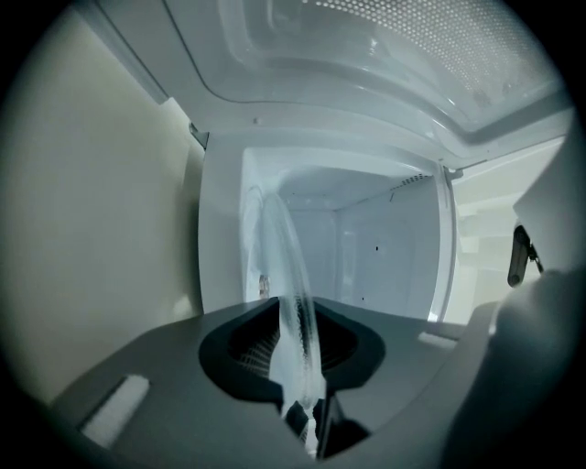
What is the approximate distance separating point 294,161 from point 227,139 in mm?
50

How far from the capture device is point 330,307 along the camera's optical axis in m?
0.076

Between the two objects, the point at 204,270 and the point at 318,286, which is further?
the point at 318,286

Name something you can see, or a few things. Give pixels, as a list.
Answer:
- plate [285,265]

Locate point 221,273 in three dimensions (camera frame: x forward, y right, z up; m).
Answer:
(0.080, -0.044, -0.025)

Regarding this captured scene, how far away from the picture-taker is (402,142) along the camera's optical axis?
0.070 metres

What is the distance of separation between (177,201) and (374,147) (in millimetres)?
144

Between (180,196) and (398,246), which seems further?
(398,246)

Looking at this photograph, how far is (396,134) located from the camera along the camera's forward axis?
64mm

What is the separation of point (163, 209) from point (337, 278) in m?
0.351

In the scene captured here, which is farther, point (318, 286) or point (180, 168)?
point (318, 286)

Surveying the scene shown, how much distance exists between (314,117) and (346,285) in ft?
1.065

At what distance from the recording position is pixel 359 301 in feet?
0.825

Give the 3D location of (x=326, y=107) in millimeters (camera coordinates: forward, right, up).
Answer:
(55, 18, 64)

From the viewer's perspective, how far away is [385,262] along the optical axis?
0.592 feet

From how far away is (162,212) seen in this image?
2.69 inches

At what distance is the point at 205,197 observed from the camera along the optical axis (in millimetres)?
79

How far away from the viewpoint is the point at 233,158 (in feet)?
0.262
